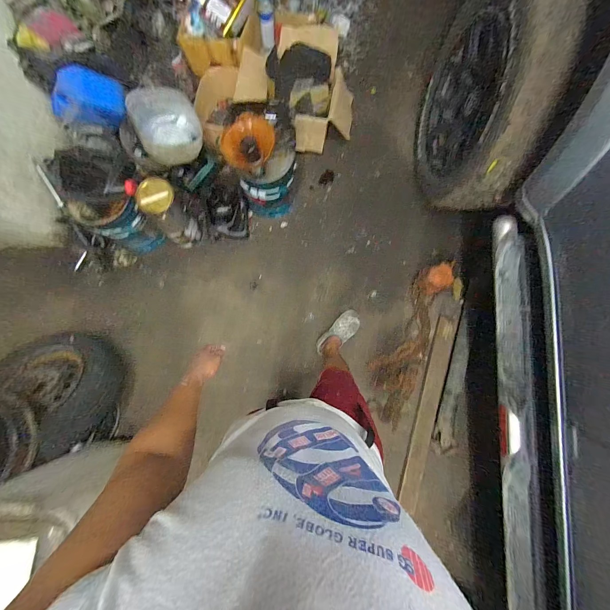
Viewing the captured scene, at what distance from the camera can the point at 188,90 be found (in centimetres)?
157.0

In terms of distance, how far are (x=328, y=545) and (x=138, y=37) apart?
2.165m

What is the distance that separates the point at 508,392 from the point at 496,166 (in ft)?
2.519

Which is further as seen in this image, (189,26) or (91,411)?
(189,26)

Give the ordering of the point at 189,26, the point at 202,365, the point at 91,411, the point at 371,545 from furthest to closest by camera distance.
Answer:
the point at 189,26
the point at 91,411
the point at 202,365
the point at 371,545

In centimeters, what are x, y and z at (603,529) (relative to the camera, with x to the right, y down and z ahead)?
(74.5, 56.1, 68.7)

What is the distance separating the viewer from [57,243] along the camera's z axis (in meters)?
1.494

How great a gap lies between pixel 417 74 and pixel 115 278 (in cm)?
221.2

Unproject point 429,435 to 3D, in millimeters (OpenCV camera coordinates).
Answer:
(630, 659, 1393)

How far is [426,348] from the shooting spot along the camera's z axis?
1465mm

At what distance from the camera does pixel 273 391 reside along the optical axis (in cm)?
143.2

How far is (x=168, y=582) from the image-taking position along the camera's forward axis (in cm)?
18.4

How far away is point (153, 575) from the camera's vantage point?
18.9 cm

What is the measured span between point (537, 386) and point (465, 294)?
63.7 centimetres

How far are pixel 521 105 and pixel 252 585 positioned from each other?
1.221m

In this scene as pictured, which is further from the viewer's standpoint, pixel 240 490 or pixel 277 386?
pixel 277 386

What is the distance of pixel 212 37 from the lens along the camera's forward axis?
1.432m

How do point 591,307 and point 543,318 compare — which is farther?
point 543,318

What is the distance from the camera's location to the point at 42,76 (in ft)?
4.222

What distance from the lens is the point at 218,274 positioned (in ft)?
4.991

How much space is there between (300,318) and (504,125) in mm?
1123

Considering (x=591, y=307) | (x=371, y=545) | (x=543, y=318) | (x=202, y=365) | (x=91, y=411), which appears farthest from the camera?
(x=91, y=411)

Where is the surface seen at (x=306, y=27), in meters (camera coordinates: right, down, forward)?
(0.006, -1.487, 1.474)
